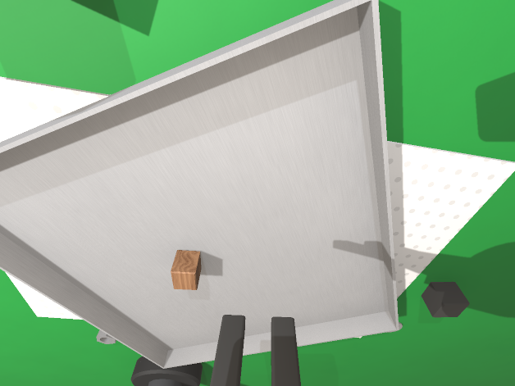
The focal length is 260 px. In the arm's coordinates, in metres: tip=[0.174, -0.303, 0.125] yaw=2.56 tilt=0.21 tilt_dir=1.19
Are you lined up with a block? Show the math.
Block: at (186, 270)
Going straight down, the gripper lands at: (257, 203)
Error right in the picture ~ -0.053 m
Error up in the picture ~ -0.049 m
Picture right, in the arm's axes = (cos(yaw), sin(yaw)) = (cos(2.56), sin(2.56)) = (-0.836, 0.549)
Picture up, in the arm's axes = (-sin(yaw), cos(yaw)) = (-0.549, -0.836)
Move = error right * picture right + error up * picture up = -0.053 * (-0.836, 0.549) + (-0.049) * (-0.549, -0.836) = (0.071, 0.012) m
Goal = tip + move = (0.174, -0.303) + (0.071, 0.012) = (0.245, -0.291) m
Length of the move = sqrt(0.071**2 + 0.012**2) = 0.072 m
Lined up (within 0.02 m)? 0.072 >= 0.02, so no
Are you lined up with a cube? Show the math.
Cube: at (444, 299)
Going straight down, the gripper lands at: (257, 203)
Error right in the picture ~ 0.166 m
Error up in the picture ~ -0.096 m
Picture right, in the arm's axes = (cos(yaw), sin(yaw)) = (cos(2.56), sin(2.56)) = (-0.836, 0.549)
Picture up, in the arm's axes = (-sin(yaw), cos(yaw)) = (-0.549, -0.836)
Move = error right * picture right + error up * picture up = 0.166 * (-0.836, 0.549) + (-0.096) * (-0.549, -0.836) = (-0.086, 0.171) m
Goal = tip + move = (0.174, -0.303) + (-0.086, 0.171) = (0.088, -0.132) m
Length of the move = sqrt((-0.086)**2 + 0.171**2) = 0.191 m
Lined up (within 0.02 m)? 0.191 >= 0.02, so no
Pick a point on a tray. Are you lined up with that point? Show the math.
Tray: at (208, 183)
Going straight down, the gripper lands at: (257, 203)
Error right in the picture ~ -0.032 m
Error up in the picture ~ 0.016 m
Picture right, in the arm's axes = (cos(yaw), sin(yaw)) = (cos(2.56), sin(2.56)) = (-0.836, 0.549)
Picture up, in the arm's axes = (-sin(yaw), cos(yaw)) = (-0.549, -0.836)
Move = error right * picture right + error up * picture up = -0.032 * (-0.836, 0.549) + 0.016 * (-0.549, -0.836) = (0.018, -0.031) m
Goal = tip + move = (0.174, -0.303) + (0.018, -0.031) = (0.192, -0.334) m
Length of the move = sqrt(0.018**2 + (-0.031)**2) = 0.036 m
Lined up (within 0.02 m)? 0.036 >= 0.02, so no
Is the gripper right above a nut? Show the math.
Nut: at (105, 338)
Going straight down, the gripper lands at: (257, 203)
Error right in the picture ~ -0.169 m
Error up in the picture ~ -0.198 m
Picture right, in the arm's axes = (cos(yaw), sin(yaw)) = (cos(2.56), sin(2.56)) = (-0.836, 0.549)
Picture up, in the arm's axes = (-sin(yaw), cos(yaw)) = (-0.549, -0.836)
Move = error right * picture right + error up * picture up = -0.169 * (-0.836, 0.549) + (-0.198) * (-0.549, -0.836) = (0.250, 0.073) m
Goal = tip + move = (0.174, -0.303) + (0.250, 0.073) = (0.424, -0.230) m
Length of the move = sqrt(0.250**2 + 0.073**2) = 0.260 m
Lined up (within 0.02 m)? 0.260 >= 0.02, so no
